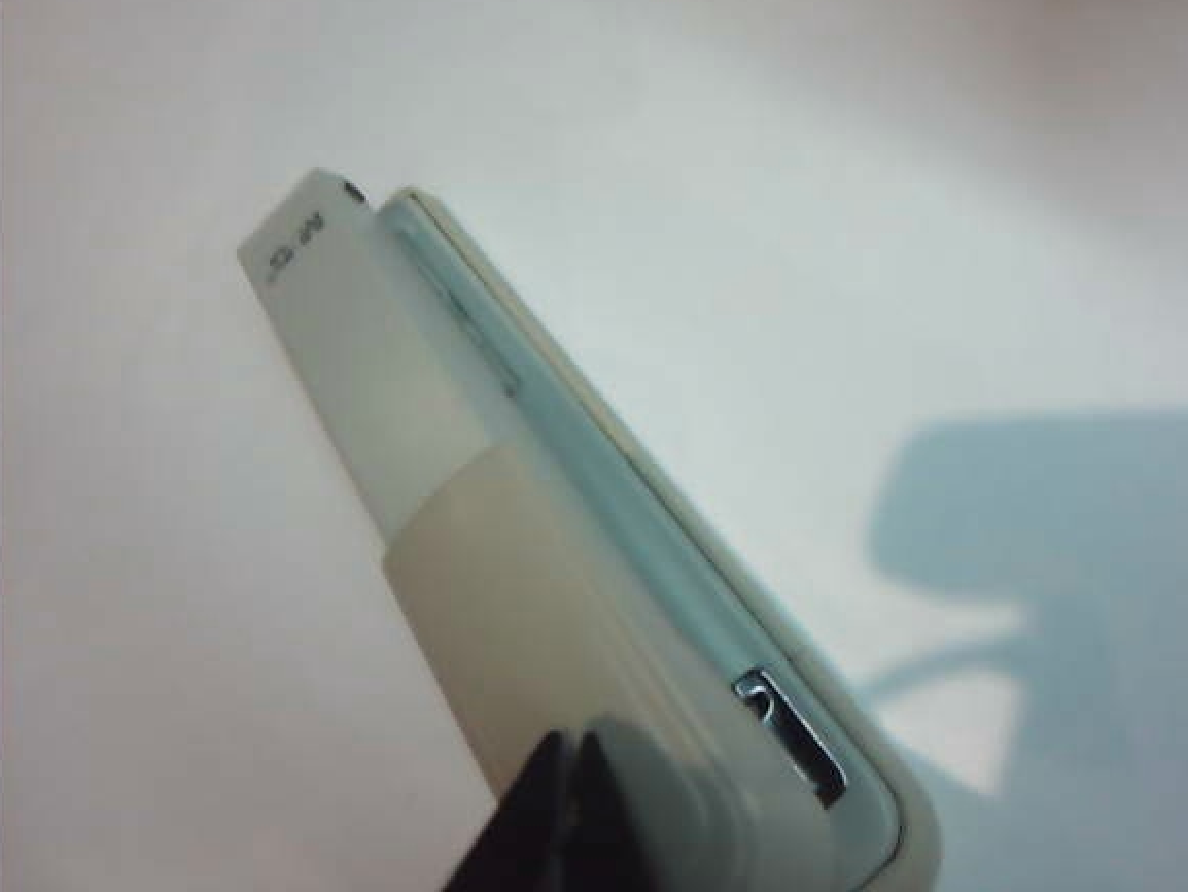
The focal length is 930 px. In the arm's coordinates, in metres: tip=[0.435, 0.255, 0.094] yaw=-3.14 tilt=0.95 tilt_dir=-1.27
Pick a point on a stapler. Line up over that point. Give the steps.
Stapler: pixel (587, 604)
Spot straight below the gripper: (601, 757)
Offset right in the picture: about -0.004 m
Offset up in the picture: about 0.016 m
Picture right, in the arm's axes = (cos(yaw), sin(yaw)) = (cos(-3.14), sin(-3.14)) = (-1.000, -0.002)
Picture up, in the arm's axes = (-sin(yaw), cos(yaw)) = (0.002, -1.000)
Move = offset right * picture right + offset up * picture up = -0.004 * (-1.000, -0.002) + 0.016 * (0.002, -1.000) = (0.004, -0.016) m
Goal = tip + move = (0.435, 0.255) + (0.004, -0.016) = (0.439, 0.239) m
Distance to move = sqrt(0.004^2 + (-0.016)^2) = 0.016 m
Lined up before the move (within 0.02 m)? 0.016 < 0.02, so yes
